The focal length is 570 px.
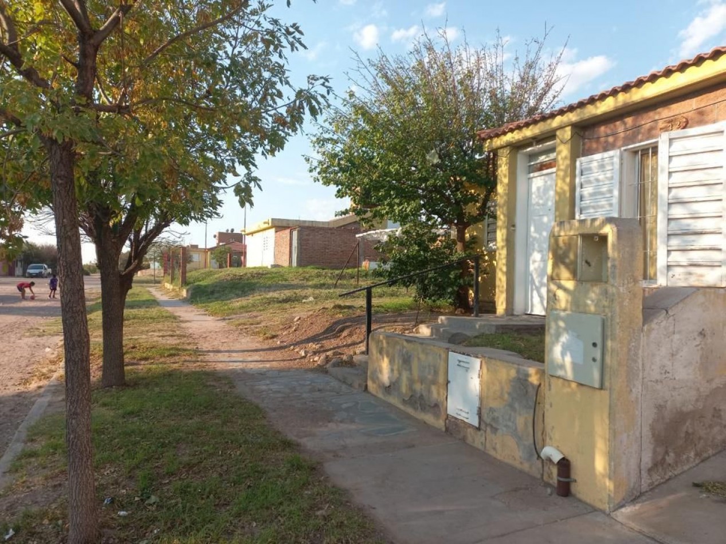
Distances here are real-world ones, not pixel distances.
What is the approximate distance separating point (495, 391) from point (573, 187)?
3870 mm

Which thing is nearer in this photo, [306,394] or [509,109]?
[306,394]

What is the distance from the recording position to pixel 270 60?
5.77 metres

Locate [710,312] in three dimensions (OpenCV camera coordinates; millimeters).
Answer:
(2626, 305, 4309)

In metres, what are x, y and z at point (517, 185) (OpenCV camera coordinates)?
(2.36, -1.33, 8.73)

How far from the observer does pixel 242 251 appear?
49188 millimetres

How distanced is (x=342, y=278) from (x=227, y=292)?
15.8ft

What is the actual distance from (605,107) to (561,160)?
38.0 inches

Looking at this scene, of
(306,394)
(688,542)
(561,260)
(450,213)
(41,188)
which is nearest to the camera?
(688,542)

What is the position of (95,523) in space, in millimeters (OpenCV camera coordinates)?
(-1683, 1580, 3584)

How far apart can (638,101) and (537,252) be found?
2.52 m

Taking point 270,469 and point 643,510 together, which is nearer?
point 643,510

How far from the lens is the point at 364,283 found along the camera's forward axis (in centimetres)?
2002

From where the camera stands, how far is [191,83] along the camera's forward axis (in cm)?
628

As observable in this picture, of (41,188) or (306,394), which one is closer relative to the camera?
(41,188)

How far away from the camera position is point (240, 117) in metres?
5.25

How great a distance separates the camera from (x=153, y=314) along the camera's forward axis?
18359 mm

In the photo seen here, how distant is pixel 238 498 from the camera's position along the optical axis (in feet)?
13.2

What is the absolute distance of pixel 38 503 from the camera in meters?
4.13

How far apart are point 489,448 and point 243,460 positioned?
209 cm

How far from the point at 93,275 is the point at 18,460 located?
2882 inches

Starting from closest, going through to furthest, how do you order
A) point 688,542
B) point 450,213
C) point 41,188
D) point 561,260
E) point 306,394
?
point 688,542 < point 561,260 < point 41,188 < point 306,394 < point 450,213

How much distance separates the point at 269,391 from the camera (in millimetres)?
7367
